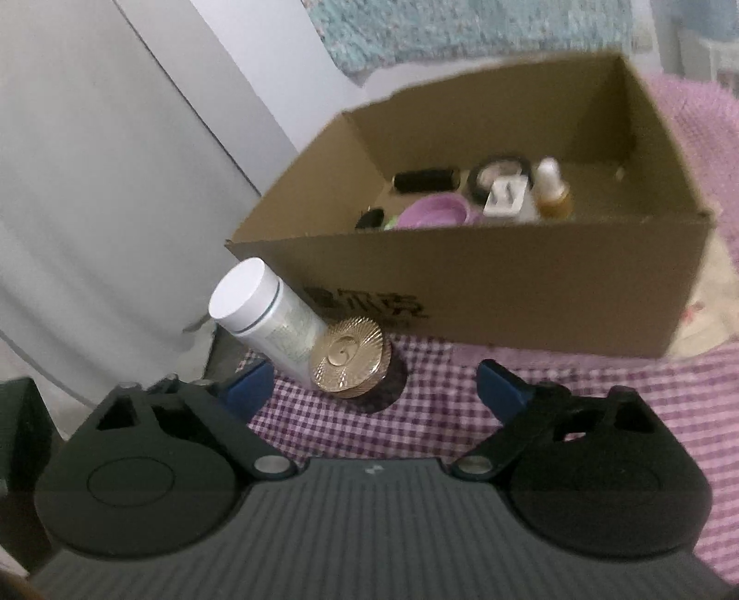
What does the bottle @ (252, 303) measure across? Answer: 4.7 cm
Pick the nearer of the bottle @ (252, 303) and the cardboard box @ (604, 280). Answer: The cardboard box
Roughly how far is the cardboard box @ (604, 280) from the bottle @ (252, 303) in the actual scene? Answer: 19.4 cm
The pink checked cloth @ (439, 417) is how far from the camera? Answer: 20.9 cm
